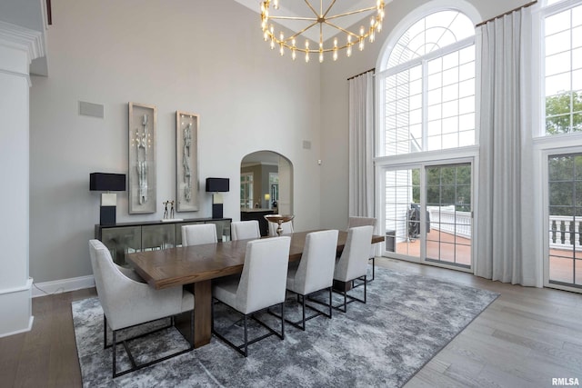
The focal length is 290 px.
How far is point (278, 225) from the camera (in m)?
3.47
